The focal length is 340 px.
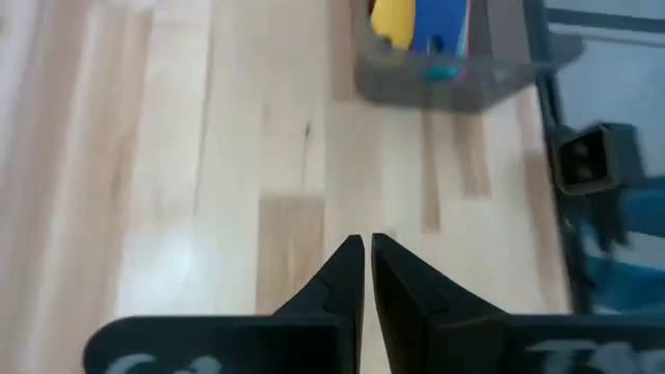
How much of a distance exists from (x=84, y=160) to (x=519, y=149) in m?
0.324

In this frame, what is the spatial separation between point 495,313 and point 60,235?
0.260 meters

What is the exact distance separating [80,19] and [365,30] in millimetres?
215

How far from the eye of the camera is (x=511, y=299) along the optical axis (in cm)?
24.3

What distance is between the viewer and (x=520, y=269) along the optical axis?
249mm

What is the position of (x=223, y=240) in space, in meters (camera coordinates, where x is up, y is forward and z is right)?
(-0.034, 0.228, -0.076)

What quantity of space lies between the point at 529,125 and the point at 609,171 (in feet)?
0.242

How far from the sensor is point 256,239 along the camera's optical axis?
0.231m

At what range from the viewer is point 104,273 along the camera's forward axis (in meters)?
0.214

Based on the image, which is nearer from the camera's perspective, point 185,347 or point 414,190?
point 185,347

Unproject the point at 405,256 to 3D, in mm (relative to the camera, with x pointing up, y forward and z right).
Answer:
(-17, 87, 18)

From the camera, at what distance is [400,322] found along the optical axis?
0.074m

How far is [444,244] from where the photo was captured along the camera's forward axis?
246 millimetres

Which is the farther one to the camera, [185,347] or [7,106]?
[7,106]

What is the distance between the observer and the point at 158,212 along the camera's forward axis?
0.227m

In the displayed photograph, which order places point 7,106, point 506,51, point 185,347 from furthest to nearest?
1. point 506,51
2. point 7,106
3. point 185,347

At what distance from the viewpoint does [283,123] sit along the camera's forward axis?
25.2cm

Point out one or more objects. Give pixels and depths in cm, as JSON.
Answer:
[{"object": "basket", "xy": [442, 75], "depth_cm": 21.4}]
